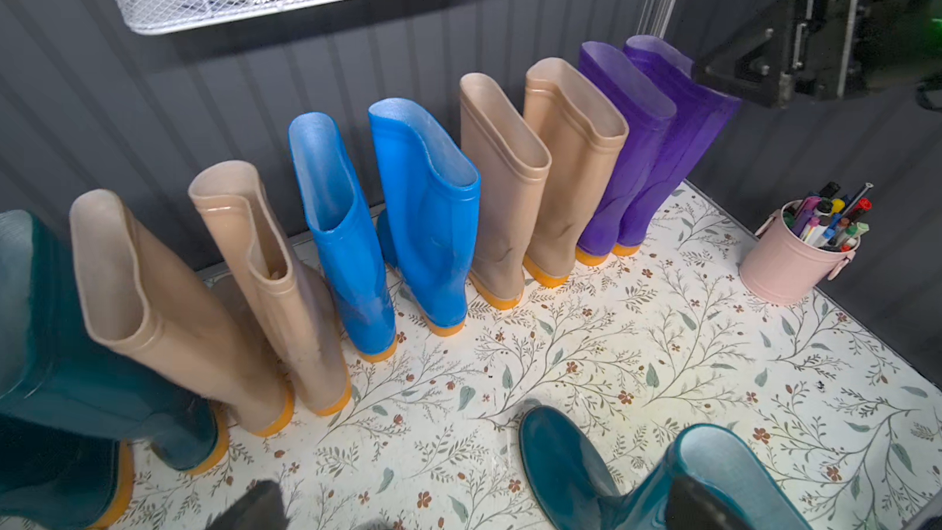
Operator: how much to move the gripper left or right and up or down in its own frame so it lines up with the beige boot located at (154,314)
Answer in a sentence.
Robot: To center the beige boot located at (154,314) on the tool axis, the gripper moves 0.223 m to the left and 0.061 m down.
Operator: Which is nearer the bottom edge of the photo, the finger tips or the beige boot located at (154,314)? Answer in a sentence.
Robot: The finger tips are nearer the bottom of the photo than the beige boot located at (154,314).
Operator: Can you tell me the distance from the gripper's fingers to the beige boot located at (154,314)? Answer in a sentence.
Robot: The distance separating the beige boot located at (154,314) from the fingertips is 0.289 m.
